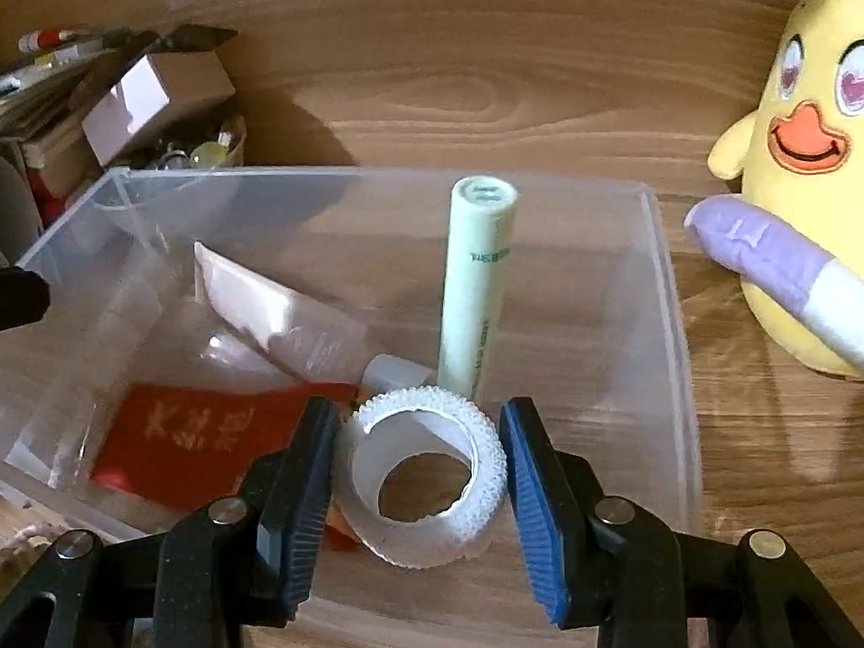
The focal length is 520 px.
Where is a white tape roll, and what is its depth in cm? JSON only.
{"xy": [393, 426], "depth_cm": 11.5}
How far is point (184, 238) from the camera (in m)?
0.251
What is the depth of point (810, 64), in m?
0.144
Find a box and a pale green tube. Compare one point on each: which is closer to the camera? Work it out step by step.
Box: at (164, 88), depth ≈ 24.4 cm
Pale green tube: at (482, 202), depth ≈ 10.7 cm
Comparison: 10.7 < 24.4
Closer to the camera: pale green tube
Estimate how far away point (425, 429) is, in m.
0.117
